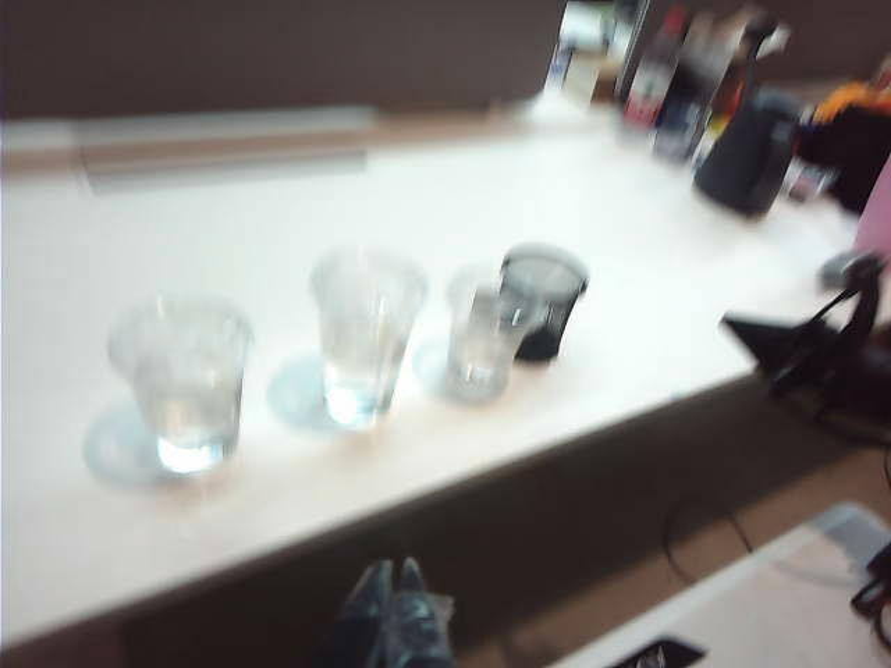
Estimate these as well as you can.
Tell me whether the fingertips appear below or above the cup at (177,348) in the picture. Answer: In the picture, the fingertips are below the cup at (177,348).
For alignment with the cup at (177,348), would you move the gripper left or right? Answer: Confirmed: left.
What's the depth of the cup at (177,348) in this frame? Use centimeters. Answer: Somewhere near 44.9 cm.
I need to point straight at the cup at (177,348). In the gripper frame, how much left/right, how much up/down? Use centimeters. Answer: Shift 19.2 cm to the left and 14.6 cm down.
